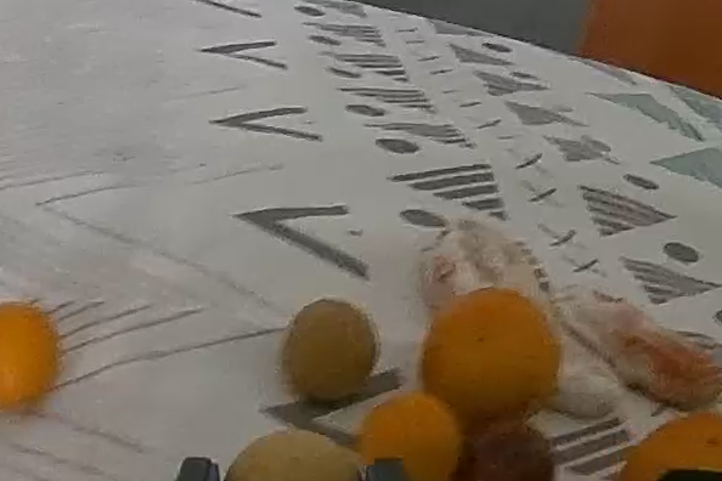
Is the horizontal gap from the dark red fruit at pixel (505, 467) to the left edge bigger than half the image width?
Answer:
Yes.
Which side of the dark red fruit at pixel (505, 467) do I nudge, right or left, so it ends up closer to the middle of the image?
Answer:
Right.
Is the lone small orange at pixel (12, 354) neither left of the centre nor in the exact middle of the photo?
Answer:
No.
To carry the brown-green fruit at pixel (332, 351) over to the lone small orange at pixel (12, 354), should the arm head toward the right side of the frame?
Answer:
No.
